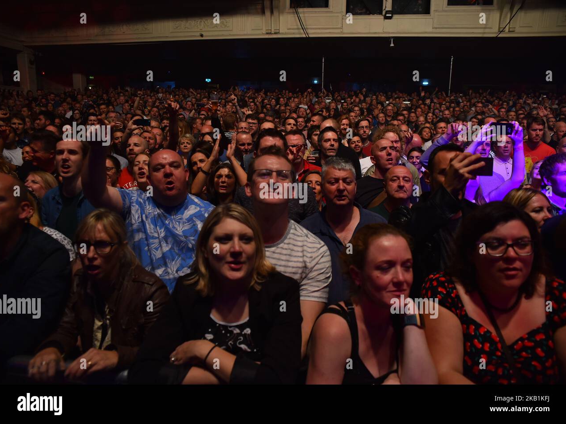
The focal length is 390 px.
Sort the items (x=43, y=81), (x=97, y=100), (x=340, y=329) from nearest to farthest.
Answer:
(x=340, y=329) < (x=97, y=100) < (x=43, y=81)

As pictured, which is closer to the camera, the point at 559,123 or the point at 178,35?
the point at 559,123

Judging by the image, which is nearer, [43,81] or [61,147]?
[61,147]

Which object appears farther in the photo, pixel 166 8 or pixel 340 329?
pixel 166 8

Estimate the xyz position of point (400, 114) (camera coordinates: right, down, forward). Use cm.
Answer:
(239, -197, 784)

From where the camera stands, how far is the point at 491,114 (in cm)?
785

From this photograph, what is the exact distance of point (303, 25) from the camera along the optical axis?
1373 cm

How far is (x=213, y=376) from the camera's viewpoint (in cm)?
139

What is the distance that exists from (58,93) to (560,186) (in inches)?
704

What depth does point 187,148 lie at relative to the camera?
14.0 feet

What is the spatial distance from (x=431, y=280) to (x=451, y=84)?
17.4 metres

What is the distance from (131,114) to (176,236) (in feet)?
20.7

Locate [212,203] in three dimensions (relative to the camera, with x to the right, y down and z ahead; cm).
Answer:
(-58, -7, 317)

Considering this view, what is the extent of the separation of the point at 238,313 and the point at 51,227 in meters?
1.64

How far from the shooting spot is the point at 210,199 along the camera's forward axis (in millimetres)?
3202

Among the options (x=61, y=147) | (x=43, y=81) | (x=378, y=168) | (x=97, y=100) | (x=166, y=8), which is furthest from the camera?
(x=43, y=81)

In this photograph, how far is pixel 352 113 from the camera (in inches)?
326

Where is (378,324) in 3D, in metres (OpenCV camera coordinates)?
(0.36, 0.43, 1.47)

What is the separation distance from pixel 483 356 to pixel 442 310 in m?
0.21

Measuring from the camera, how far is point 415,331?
137 cm

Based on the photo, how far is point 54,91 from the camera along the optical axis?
700 inches

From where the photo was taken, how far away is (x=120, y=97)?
11710 millimetres

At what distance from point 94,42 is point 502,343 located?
17.6 meters
